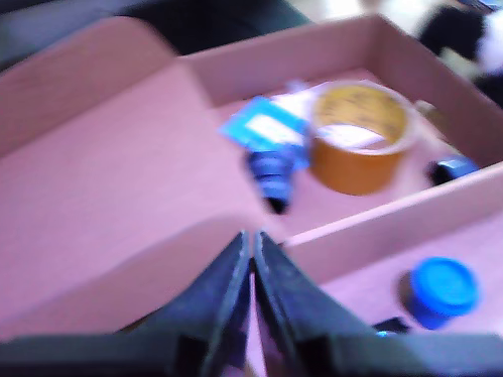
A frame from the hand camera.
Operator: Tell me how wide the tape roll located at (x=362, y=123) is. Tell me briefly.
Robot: Somewhere near 7.7 cm.
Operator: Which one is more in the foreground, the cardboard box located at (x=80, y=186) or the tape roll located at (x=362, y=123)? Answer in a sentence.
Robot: That would be the cardboard box.
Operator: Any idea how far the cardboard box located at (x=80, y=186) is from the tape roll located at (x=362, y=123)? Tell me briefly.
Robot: roughly 25.0 cm
